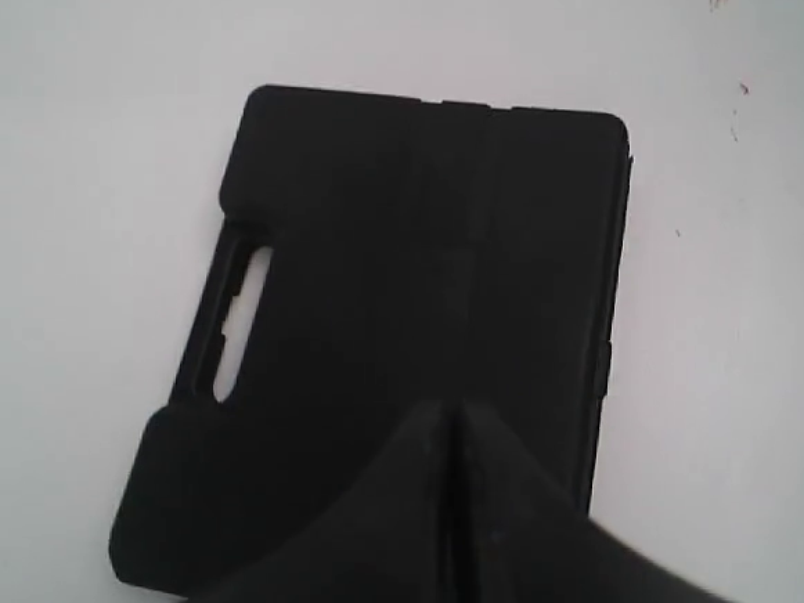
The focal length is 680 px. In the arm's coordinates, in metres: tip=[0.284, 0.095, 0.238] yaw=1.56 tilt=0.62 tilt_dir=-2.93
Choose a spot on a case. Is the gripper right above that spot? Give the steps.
Case: pixel (414, 262)
Where the gripper would land: (507, 471)
Error right in the picture ~ -0.044 m
Error up in the picture ~ 0.101 m
Picture right, in the arm's axes = (cos(yaw), sin(yaw)) = (cos(1.56), sin(1.56)) = (0.011, 1.000)
Picture up, in the arm's axes = (-sin(yaw), cos(yaw)) = (-1.000, 0.011)
Move = error right * picture right + error up * picture up = -0.044 * (0.011, 1.000) + 0.101 * (-1.000, 0.011) = (-0.101, -0.043) m
Target = tip + move = (0.284, 0.095) + (-0.101, -0.043) = (0.183, 0.052) m
Length of the move = sqrt((-0.101)**2 + (-0.043)**2) = 0.110 m
Lined up (within 0.02 m)? 0.110 >= 0.02, so no
